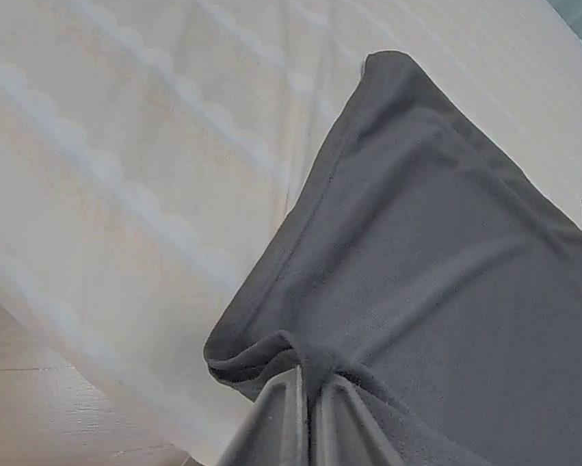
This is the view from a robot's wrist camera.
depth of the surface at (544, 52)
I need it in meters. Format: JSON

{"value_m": 0.584}

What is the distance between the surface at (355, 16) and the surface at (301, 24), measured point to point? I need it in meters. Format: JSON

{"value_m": 0.082}

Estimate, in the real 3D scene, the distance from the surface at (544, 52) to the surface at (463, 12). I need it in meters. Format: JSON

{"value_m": 0.298}

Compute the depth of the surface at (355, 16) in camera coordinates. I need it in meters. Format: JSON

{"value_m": 0.326}

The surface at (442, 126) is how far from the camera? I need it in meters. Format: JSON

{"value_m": 0.310}

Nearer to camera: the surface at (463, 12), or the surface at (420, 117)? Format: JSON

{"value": "surface at (420, 117)"}

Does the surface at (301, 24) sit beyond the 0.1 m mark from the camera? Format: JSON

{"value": true}

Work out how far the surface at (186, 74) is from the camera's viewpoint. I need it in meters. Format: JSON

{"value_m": 0.224}

